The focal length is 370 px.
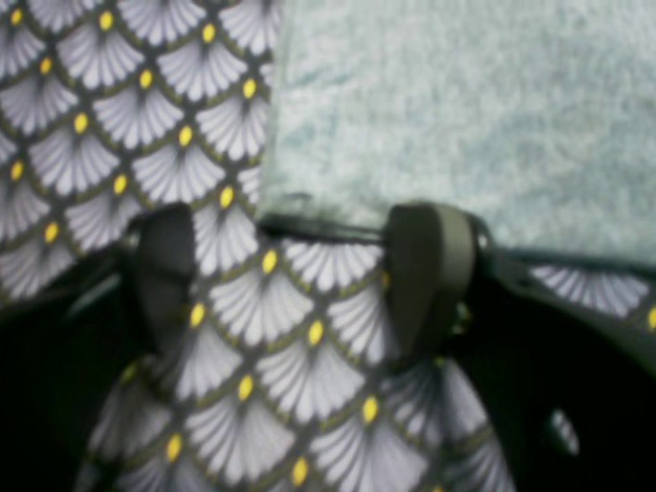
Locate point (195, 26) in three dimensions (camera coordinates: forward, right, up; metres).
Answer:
(0.134, -0.049, 0.082)

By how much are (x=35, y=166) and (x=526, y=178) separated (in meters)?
0.17

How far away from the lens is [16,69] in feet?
0.43

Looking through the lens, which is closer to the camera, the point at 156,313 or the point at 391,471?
the point at 156,313

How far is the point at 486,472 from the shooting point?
11.2cm

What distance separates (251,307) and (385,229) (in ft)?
0.17

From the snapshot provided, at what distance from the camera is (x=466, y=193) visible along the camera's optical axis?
12.6cm

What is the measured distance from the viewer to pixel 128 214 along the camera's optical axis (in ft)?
0.40

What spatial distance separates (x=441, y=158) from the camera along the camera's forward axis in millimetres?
128

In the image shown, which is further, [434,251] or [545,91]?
[545,91]

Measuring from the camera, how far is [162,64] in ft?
0.43

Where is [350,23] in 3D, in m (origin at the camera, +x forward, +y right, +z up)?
(0.135, 0.008, 0.080)

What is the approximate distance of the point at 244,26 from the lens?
135 mm

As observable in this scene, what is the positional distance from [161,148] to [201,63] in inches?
1.39

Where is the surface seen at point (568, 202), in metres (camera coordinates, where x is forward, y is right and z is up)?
(0.124, 0.076, 0.014)

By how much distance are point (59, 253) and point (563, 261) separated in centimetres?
16.6

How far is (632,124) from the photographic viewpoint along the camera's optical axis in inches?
5.01

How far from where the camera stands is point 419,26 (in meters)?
0.13

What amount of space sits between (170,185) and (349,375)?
8.7cm

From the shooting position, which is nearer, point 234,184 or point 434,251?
point 434,251

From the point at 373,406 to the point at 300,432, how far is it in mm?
24
